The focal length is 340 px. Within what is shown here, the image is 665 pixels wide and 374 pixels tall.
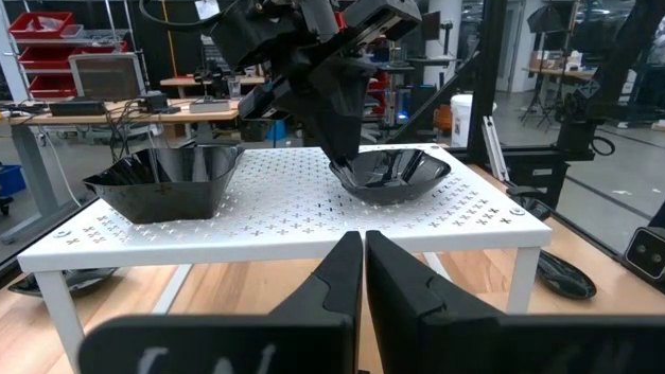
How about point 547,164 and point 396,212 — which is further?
point 547,164

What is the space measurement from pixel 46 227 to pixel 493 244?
325.5cm

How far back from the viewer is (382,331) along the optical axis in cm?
8.4

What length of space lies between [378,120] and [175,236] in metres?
4.288

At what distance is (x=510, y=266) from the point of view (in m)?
0.404

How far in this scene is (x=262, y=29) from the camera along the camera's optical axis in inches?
9.49

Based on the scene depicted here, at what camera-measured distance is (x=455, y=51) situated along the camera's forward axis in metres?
3.865

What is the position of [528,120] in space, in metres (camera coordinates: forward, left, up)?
(4.216, -2.425, 0.826)

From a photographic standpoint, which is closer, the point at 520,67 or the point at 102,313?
the point at 102,313

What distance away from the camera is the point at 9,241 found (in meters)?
2.316

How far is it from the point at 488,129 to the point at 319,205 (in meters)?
0.594

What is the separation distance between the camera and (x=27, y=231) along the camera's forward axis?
242.5 centimetres

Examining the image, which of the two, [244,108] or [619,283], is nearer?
[244,108]

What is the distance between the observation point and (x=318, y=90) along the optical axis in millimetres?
278

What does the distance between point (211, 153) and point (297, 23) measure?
0.122 metres

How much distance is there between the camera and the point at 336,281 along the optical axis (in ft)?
0.233

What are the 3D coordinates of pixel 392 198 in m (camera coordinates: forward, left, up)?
(0.243, -0.043, -0.008)

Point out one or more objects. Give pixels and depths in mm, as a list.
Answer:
- wavy-edged plate (165, 185): 205 mm
